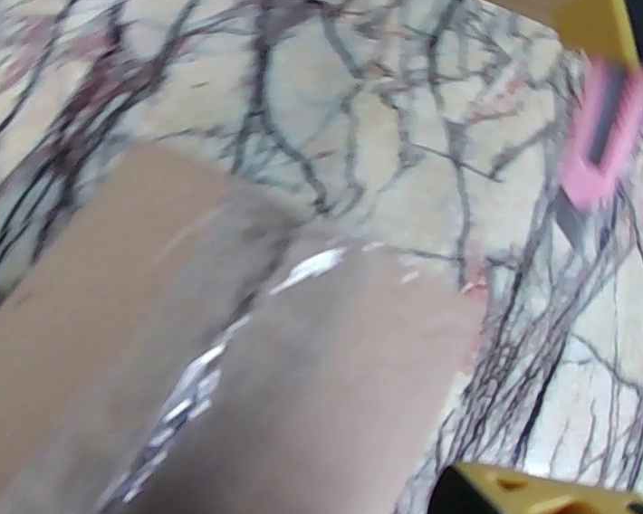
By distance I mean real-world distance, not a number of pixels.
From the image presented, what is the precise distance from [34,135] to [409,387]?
0.33 metres

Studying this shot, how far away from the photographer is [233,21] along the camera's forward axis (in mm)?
451

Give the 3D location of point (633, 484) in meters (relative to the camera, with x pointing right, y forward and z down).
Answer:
(0.218, 0.331, 0.150)

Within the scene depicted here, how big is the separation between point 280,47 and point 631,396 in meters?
0.36

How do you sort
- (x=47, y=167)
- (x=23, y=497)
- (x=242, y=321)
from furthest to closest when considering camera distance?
(x=47, y=167) → (x=242, y=321) → (x=23, y=497)

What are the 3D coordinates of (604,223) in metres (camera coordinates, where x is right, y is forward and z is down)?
(0.217, 0.412, -0.020)

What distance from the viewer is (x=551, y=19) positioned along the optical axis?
0.55 m

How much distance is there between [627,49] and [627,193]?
29.7cm

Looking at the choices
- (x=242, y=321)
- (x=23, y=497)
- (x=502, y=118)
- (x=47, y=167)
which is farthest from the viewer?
(x=502, y=118)

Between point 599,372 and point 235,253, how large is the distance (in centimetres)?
29.4

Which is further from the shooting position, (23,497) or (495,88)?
(495,88)

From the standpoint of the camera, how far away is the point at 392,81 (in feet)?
1.45

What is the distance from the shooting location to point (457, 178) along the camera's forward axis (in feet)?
1.35

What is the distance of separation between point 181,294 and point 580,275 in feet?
1.03

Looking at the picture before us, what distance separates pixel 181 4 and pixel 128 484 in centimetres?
41.3

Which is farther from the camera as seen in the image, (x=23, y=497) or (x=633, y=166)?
(x=633, y=166)

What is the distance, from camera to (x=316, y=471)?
0.15 metres

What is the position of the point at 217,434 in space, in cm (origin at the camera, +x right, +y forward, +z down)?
(-2.6, 15.5, 4.8)

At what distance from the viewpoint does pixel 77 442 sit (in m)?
0.15

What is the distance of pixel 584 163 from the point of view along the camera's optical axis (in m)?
0.21

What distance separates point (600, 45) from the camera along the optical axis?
18.0 centimetres

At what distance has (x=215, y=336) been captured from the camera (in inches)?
6.57

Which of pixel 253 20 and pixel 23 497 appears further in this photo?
pixel 253 20
